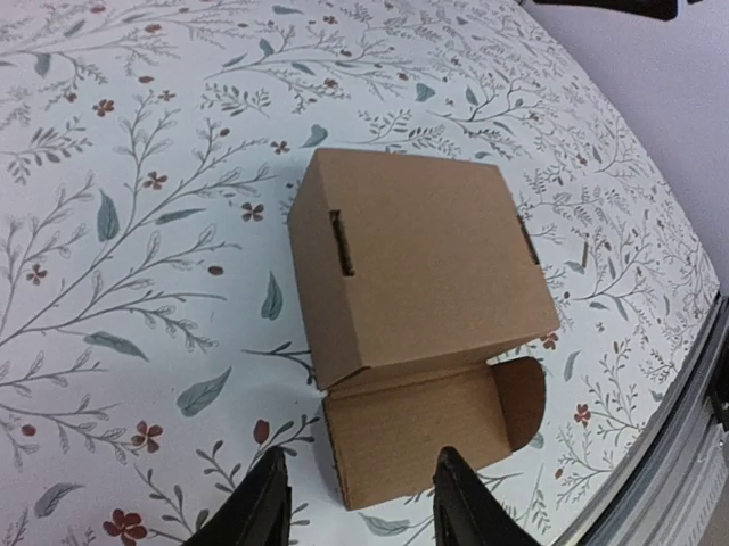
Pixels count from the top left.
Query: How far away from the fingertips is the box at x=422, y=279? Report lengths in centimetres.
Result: 8.5
